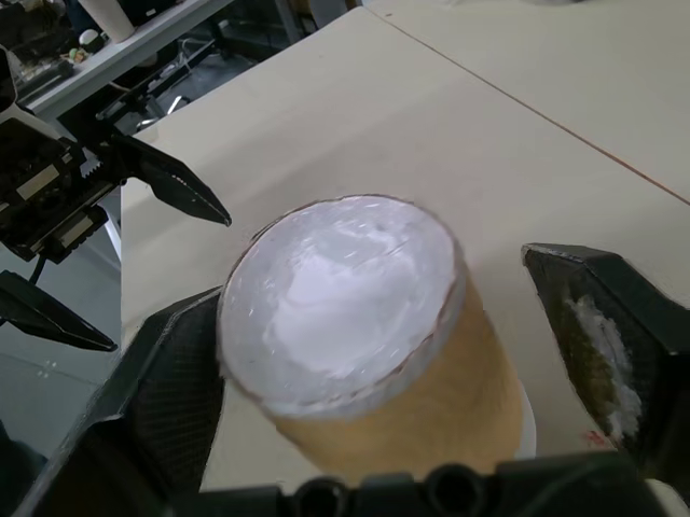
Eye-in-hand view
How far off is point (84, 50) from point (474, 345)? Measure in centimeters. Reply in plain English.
About 129.1cm, straight-line.
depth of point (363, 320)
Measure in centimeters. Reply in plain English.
Close to 8.0cm.
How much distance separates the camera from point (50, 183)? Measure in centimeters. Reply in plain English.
About 20.2cm from the camera.
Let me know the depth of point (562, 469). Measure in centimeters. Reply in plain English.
Close to 4.8cm.
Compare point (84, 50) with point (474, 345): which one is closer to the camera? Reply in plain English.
Should be point (474, 345).
